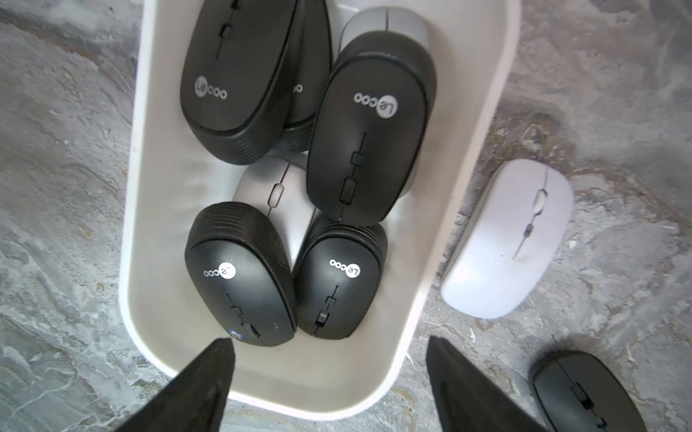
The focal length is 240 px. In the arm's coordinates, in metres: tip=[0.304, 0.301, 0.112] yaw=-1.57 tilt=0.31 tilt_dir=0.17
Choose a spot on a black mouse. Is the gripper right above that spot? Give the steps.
Black mouse: at (584, 392)
Going straight down, the gripper lands at: (339, 276)
Error right in the image ≈ 0.184 m
Error up in the image ≈ -0.087 m
Image right, in the arm's axes = (cos(yaw), sin(yaw)) = (cos(-1.57), sin(-1.57)) = (0.001, -1.000)
Image up, in the arm's axes = (-sin(yaw), cos(yaw)) = (1.000, 0.001)
Move = error right × image right + error up × image up = 0.184 × (0.001, -1.000) + (-0.087) × (1.000, 0.001) = (-0.087, -0.184) m
Goal = tip + move = (0.304, 0.301) + (-0.087, -0.184) = (0.217, 0.117) m
Length of the move = √((-0.087)² + (-0.184)²) = 0.204 m
Lined up (within 0.02 m)? 0.204 ≥ 0.02, so no
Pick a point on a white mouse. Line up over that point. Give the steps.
White mouse: at (509, 239)
Going straight down, the gripper lands at: (339, 276)
Error right in the image ≈ 0.111 m
Error up in the image ≈ 0.024 m
Image right, in the arm's axes = (cos(yaw), sin(yaw)) = (cos(-1.57), sin(-1.57)) = (0.001, -1.000)
Image up, in the arm's axes = (-sin(yaw), cos(yaw)) = (1.000, 0.001)
Move = error right × image right + error up × image up = 0.111 × (0.001, -1.000) + 0.024 × (1.000, 0.001) = (0.024, -0.111) m
Goal = tip + move = (0.304, 0.301) + (0.024, -0.111) = (0.328, 0.190) m
Length of the move = √(0.024² + (-0.111)²) = 0.114 m
Lined up before moving (within 0.02 m)? 0.114 ≥ 0.02, so no
